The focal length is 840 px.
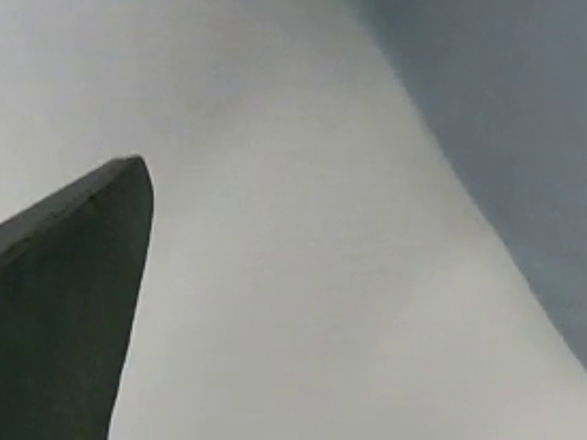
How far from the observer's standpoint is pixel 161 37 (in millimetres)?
267

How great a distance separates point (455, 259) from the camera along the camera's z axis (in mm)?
292

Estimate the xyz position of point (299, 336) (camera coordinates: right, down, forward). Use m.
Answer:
(0.003, 0.039, 0.288)

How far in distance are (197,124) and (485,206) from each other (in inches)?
4.05

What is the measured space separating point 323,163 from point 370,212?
0.077 feet

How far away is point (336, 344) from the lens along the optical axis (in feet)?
0.95

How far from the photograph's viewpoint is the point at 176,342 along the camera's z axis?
0.28m

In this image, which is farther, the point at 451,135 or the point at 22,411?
the point at 451,135

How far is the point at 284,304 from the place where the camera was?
0.936 ft

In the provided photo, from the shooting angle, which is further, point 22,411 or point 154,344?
point 154,344

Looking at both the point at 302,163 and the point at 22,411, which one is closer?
the point at 22,411

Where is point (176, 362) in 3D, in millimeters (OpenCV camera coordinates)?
(-38, 46, 282)

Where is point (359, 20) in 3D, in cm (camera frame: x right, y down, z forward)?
(2.2, -6.8, 27.5)

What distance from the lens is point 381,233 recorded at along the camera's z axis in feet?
0.94

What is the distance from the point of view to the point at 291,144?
27.8 cm

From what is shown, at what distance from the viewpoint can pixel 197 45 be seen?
0.27 m

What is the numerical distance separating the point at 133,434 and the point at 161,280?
0.05 meters

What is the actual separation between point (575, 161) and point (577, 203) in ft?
0.05

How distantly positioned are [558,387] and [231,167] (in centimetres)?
14.5

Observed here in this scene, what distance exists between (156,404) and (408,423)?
88 millimetres

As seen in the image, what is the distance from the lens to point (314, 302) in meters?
0.29
